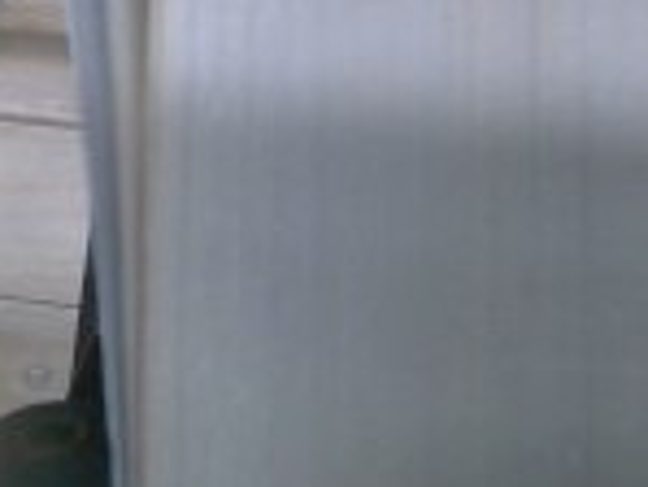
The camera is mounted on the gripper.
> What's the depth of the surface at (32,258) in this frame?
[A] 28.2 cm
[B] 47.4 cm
A
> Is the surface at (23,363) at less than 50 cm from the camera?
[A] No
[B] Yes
B
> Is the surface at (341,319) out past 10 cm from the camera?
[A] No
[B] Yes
A
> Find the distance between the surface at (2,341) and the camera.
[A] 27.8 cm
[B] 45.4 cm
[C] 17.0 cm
A
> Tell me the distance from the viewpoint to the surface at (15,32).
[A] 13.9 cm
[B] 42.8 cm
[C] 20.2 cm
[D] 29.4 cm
D
